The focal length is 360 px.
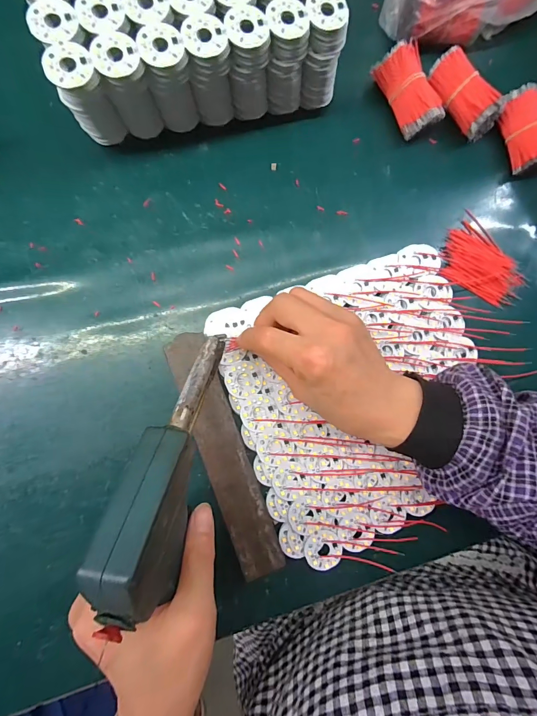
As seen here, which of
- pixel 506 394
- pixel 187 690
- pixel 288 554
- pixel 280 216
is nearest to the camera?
pixel 187 690

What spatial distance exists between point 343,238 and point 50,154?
264 mm

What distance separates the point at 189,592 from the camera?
0.21m

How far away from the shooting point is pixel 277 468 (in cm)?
30.0

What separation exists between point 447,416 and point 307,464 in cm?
11.7

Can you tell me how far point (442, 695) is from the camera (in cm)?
19.1

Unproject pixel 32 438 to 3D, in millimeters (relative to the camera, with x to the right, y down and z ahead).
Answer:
(-188, 64, 298)

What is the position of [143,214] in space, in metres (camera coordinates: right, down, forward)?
(-0.108, -0.126, 0.318)

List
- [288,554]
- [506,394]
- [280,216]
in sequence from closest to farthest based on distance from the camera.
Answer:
1. [506,394]
2. [288,554]
3. [280,216]

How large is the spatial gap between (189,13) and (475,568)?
1.724 feet

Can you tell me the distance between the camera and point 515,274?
0.33 metres

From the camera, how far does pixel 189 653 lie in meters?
0.20

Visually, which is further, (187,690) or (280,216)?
(280,216)

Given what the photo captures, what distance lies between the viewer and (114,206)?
0.32 meters

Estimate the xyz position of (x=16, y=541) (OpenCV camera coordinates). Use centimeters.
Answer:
(-19.5, 14.2, 28.9)

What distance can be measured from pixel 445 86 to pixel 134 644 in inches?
18.75

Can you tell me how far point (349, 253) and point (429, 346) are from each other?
111 mm

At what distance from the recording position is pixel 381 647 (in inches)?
9.31

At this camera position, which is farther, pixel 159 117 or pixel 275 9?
pixel 159 117

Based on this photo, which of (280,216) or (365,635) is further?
(280,216)

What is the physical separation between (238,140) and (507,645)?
41.6 cm

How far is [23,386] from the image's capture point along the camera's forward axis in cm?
29.8

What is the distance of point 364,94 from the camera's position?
1.103 ft
